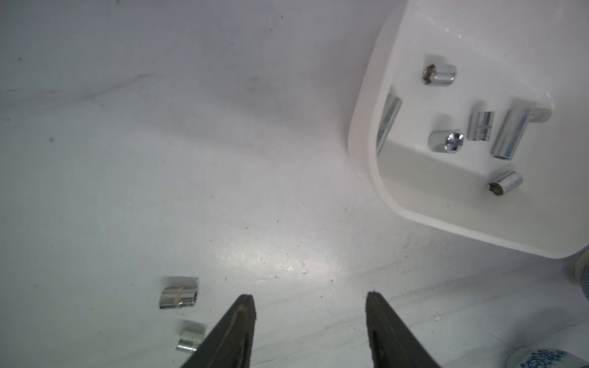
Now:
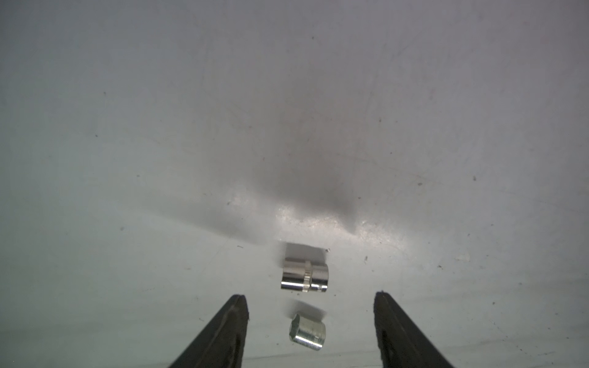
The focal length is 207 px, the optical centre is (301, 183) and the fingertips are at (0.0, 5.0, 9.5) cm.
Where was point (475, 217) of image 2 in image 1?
[287, 242]
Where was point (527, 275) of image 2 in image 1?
[333, 274]
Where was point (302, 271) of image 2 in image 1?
[174, 294]
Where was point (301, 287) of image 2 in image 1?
[173, 305]
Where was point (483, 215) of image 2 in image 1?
[290, 241]
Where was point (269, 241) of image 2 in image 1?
[154, 277]
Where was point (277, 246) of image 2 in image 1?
[160, 280]
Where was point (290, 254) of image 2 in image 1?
[170, 285]
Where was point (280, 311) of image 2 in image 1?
[171, 331]
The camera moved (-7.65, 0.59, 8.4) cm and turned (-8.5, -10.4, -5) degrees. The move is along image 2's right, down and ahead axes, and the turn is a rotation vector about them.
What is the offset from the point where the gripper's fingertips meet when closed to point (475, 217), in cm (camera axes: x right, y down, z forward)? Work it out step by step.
Same point in image 1: (287, 242)
Lens distortion: small
Corrected for the turn = (287, 242) rotated by (8.5, 10.4, 5) degrees = (321, 210)
Disparity in x = 321 - 475 = -154 px
Pixels from centre = 321 - 301 = 20 px
Depth = (focal length * move right - pixels from centre * move ahead) / disparity = (207 * (-7.65) - 20 * 8.4) / (-154) = (-1583.55 - 168) / (-154) = -1751.55 / (-154) = 11.4 cm
Right of the camera ~ 9.6 cm
Down from the camera ~ 1.7 cm
From the fingertips = (right, down, depth) - fingertips = (9.6, 1.7, 11.4) - (0.0, 5.0, 9.5) = (9.6, -3.3, 1.9) cm
Is that point where the fingertips would close? no
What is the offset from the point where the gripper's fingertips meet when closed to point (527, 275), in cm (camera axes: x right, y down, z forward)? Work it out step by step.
Same point in image 1: (333, 274)
Lens distortion: small
Corrected for the turn = (333, 274) rotated by (8.5, 10.4, 5) degrees = (363, 246)
Disparity in x = 363 - 527 = -164 px
Pixels from centre = 363 - 301 = 62 px
Depth = (focal length * move right - pixels from centre * move ahead) / disparity = (207 * (-7.65) - 62 * 8.4) / (-164) = (-1583.55 - 520.8) / (-164) = -2104.35 / (-164) = 12.8 cm
Right of the camera ~ 14.1 cm
Down from the camera ~ 5.4 cm
From the fingertips = (right, down, depth) - fingertips = (14.1, 5.4, 12.8) - (0.0, 5.0, 9.5) = (14.1, 0.4, 3.3) cm
Is that point where the fingertips would close? no
